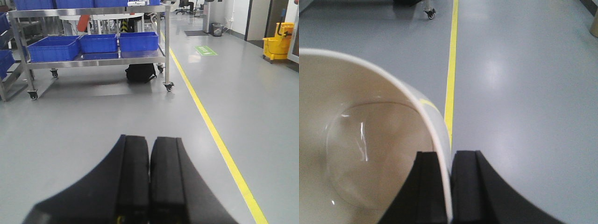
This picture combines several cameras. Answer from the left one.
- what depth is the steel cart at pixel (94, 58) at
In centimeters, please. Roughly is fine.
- Looks like 242 cm.
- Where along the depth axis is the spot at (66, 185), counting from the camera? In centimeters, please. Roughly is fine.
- The depth is 132 cm.
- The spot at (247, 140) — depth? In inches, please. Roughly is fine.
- 65 in from the camera.
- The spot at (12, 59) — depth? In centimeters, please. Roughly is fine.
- The camera is 282 cm from the spot at (12, 59).
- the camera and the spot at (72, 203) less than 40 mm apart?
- no
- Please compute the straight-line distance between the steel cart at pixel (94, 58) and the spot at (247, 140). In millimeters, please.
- Best guess: 1655 mm.
